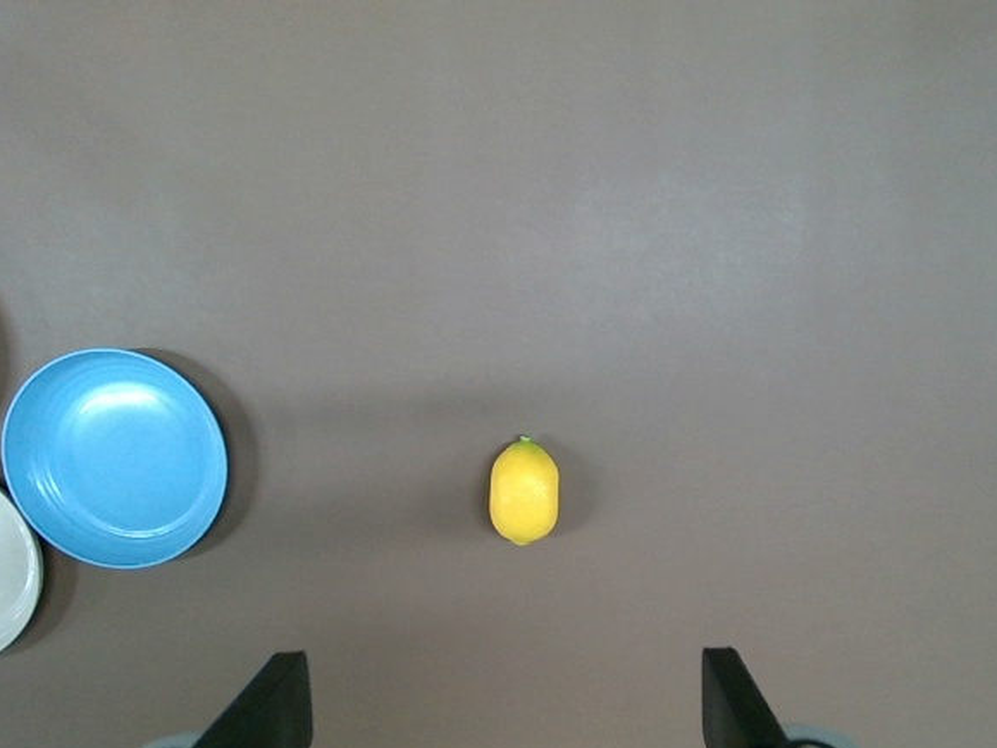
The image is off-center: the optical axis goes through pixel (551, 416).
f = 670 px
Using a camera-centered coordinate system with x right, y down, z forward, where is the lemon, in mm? -24, 48, 552
